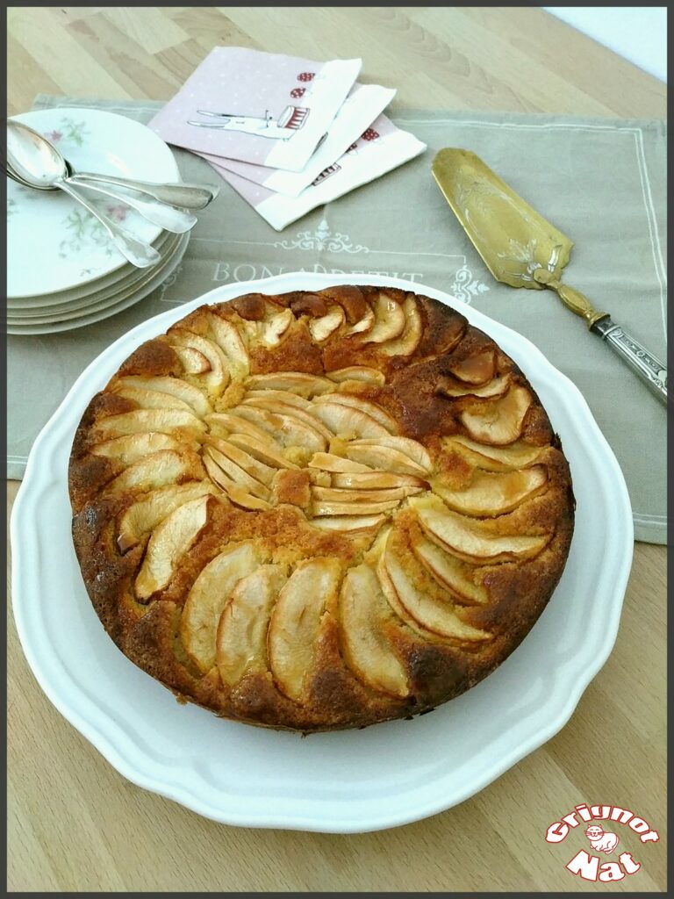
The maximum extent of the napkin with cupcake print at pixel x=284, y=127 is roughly 189 millimetres.
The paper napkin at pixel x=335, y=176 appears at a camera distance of 833 millimetres.
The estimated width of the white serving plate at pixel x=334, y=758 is 297 millimetres.
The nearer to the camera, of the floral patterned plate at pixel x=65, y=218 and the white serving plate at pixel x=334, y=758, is the white serving plate.
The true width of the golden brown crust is 258 millimetres.
